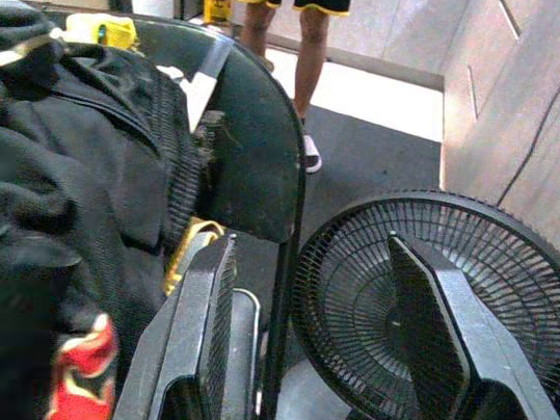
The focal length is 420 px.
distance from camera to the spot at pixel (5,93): 17.6 centimeters
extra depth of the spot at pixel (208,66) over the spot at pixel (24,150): 21.1 centimeters
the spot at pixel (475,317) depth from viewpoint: 7.7 centimeters
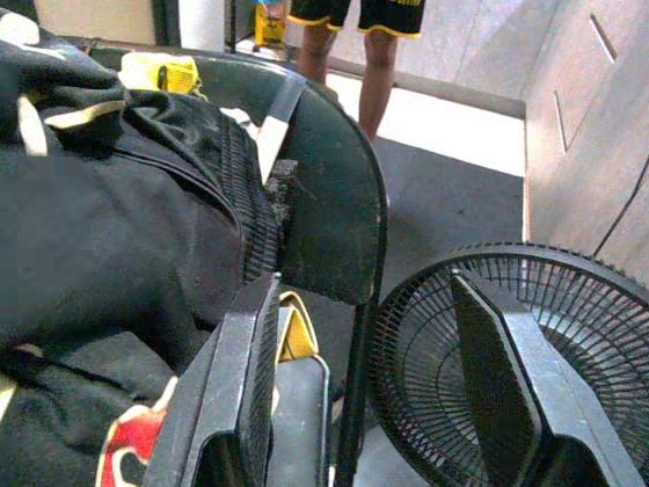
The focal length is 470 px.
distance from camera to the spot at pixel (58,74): 17.2 centimeters
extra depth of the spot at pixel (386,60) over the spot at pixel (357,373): 82.5 centimeters
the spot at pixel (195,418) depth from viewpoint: 7.1 centimeters
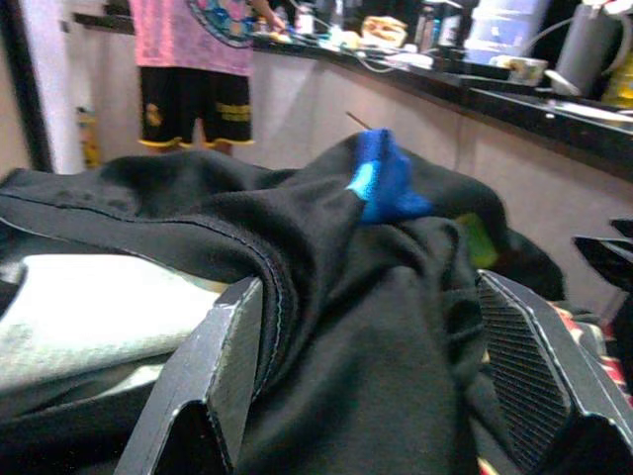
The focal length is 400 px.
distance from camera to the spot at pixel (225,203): 13.1 centimeters
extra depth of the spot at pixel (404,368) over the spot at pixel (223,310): 3.2 centimeters
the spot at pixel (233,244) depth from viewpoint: 11.7 centimeters
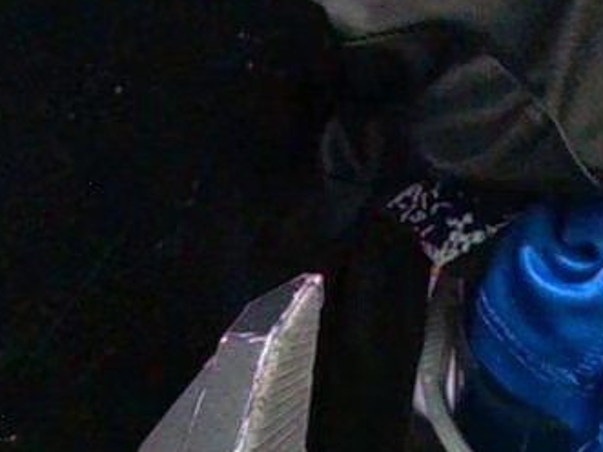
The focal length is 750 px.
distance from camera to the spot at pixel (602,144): 19.8 centimeters
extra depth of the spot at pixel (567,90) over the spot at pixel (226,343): 10.8 centimeters
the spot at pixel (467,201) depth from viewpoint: 23.4 centimeters
